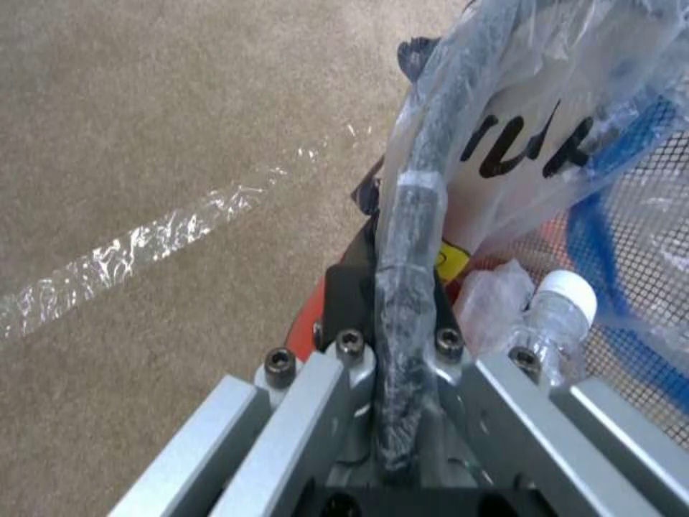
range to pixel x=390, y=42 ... 778 mm
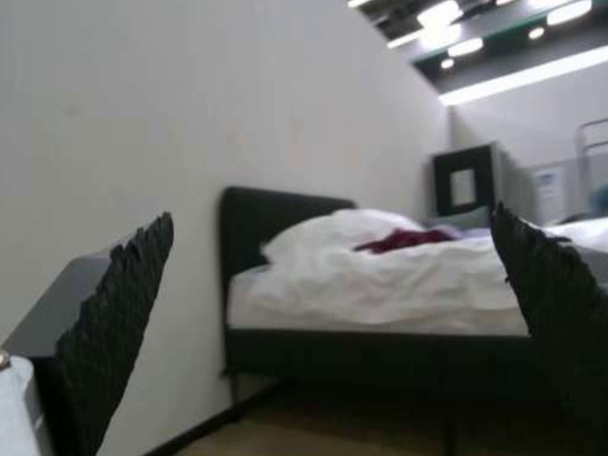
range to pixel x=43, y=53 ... 1237 mm
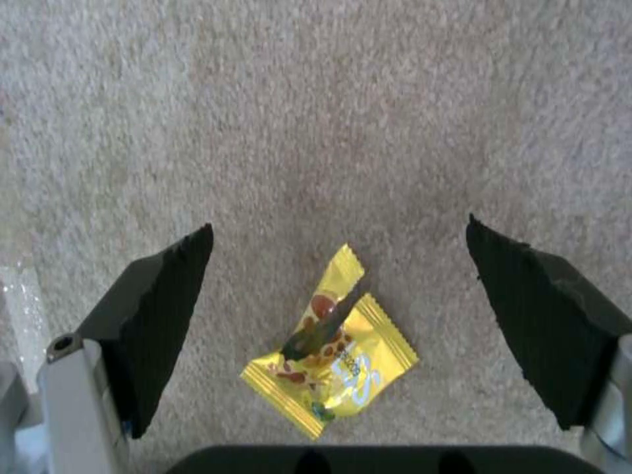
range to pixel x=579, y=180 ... 127 mm
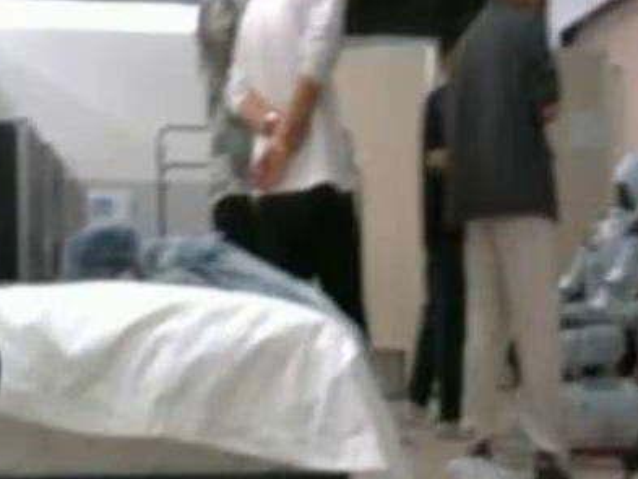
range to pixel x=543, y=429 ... 3038 mm
